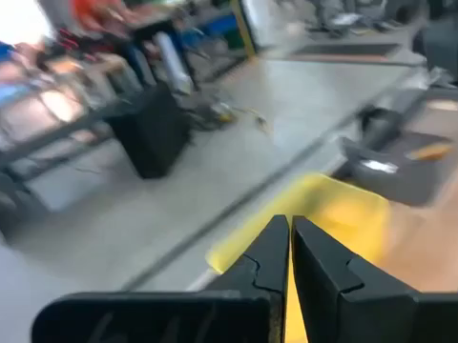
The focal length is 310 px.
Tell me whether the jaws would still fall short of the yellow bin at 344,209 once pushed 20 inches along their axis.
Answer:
no
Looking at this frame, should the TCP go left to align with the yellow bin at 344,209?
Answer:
no
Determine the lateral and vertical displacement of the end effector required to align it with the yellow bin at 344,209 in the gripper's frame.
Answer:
3.9 inches right, 5.0 inches down
